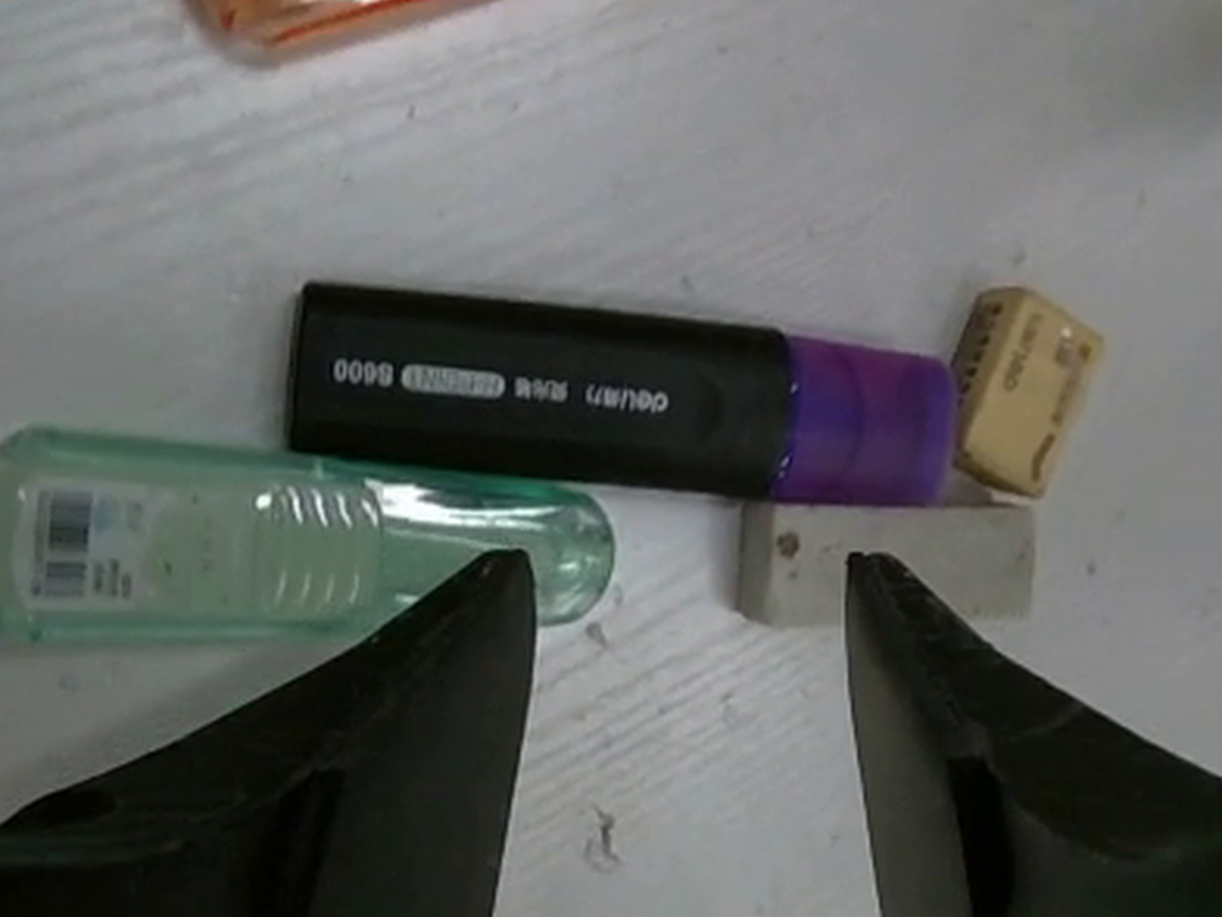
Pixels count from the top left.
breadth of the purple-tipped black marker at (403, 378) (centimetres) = 2.5
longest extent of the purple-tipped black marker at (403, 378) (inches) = 4.1
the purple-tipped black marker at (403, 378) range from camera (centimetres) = 16.8
